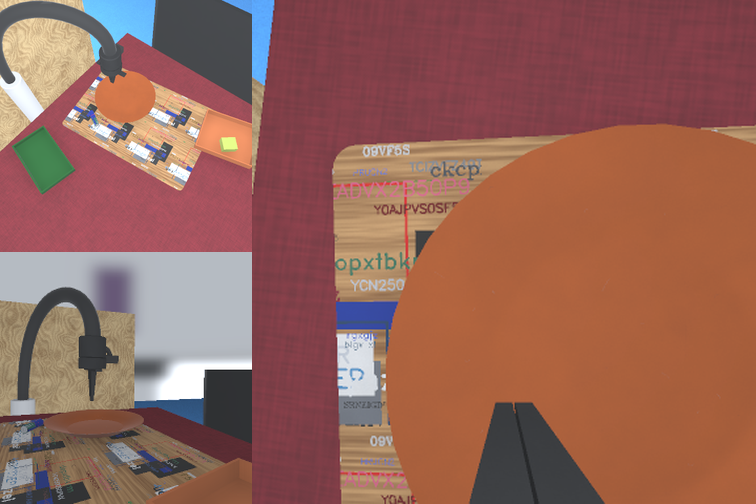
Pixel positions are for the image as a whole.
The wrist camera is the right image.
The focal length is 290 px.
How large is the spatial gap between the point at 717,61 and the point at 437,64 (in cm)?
14.8

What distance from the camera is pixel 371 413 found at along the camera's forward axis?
158 mm

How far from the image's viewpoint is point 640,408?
160 mm

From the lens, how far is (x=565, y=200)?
0.487 ft

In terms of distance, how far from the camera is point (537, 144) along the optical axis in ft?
0.528

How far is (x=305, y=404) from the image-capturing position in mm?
158

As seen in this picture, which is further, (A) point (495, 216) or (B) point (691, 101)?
(B) point (691, 101)

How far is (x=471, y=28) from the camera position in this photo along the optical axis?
0.161 metres

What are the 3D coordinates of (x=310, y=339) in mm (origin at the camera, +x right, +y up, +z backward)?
(-112, -50, -158)

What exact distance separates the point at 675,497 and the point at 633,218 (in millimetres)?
144

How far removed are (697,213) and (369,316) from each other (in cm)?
17.9

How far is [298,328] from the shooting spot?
0.157 meters

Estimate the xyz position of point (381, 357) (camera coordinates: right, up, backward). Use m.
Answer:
(-0.069, -0.059, -0.158)

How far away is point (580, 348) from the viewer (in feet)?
0.520

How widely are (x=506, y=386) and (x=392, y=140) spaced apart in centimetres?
14.9
